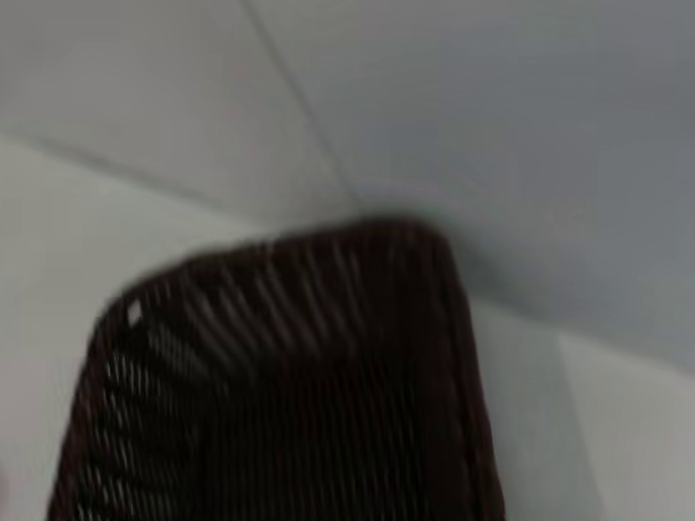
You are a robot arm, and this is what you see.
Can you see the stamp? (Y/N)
N

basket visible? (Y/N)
Y

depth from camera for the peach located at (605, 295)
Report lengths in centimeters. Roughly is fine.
I don't see any peach in this image.

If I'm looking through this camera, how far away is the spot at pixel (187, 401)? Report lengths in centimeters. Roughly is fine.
48cm

